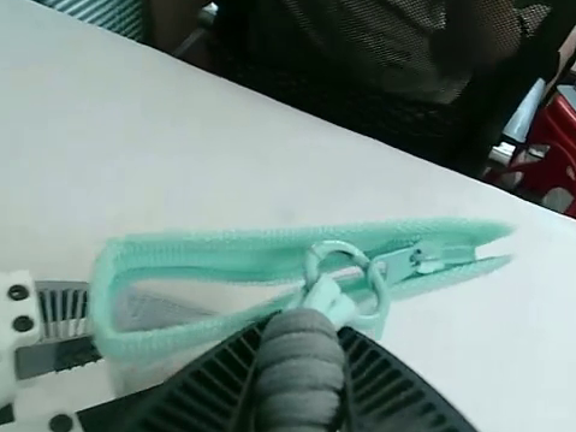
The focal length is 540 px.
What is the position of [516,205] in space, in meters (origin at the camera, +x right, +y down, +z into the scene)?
(0.236, -0.012, 0.547)

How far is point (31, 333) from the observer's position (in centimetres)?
16.4

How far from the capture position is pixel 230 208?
1.527ft

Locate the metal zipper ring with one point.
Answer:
(342, 271)

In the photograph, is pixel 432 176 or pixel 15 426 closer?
pixel 15 426

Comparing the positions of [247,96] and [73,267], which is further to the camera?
[247,96]

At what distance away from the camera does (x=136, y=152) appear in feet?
1.597

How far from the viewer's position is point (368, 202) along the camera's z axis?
505 mm

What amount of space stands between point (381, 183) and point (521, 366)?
21.0 centimetres

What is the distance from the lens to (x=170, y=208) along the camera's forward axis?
452 mm

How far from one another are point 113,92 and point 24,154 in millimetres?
111

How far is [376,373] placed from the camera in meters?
0.108

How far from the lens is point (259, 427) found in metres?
0.102

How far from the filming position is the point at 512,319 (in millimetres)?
449

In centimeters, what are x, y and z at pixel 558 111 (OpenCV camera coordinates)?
(66.1, -25.6, 129.9)

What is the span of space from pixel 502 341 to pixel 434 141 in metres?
0.404

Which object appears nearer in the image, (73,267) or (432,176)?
(73,267)

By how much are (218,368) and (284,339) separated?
0.048 ft
